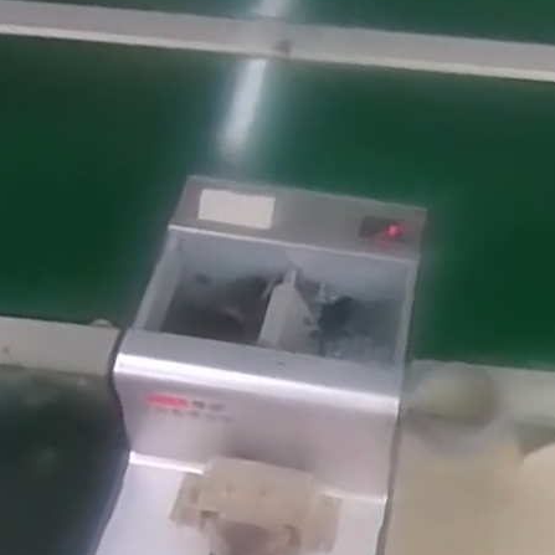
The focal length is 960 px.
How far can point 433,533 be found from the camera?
0.496 meters

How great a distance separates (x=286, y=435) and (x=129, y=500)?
78 mm

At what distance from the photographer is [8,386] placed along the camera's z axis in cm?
56.0

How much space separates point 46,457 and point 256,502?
0.622ft

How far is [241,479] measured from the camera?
1.355ft

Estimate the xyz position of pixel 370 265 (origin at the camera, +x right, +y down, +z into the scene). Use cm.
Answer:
(4.5, -0.6, 45.8)

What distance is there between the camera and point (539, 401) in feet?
1.788

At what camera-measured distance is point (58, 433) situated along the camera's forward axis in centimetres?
55.9

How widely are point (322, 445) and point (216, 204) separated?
0.123m

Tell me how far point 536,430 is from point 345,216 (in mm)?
177

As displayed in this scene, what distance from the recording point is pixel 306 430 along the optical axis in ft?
1.431

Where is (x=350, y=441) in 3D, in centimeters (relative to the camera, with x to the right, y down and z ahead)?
(3.4, 7.5, 43.7)

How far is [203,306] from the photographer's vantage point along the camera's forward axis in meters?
0.487

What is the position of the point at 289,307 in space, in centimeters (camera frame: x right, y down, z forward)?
(0.6, 1.4, 44.4)

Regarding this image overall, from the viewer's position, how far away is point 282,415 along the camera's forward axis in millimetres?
433

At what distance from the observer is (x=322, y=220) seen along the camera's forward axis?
1.502 ft
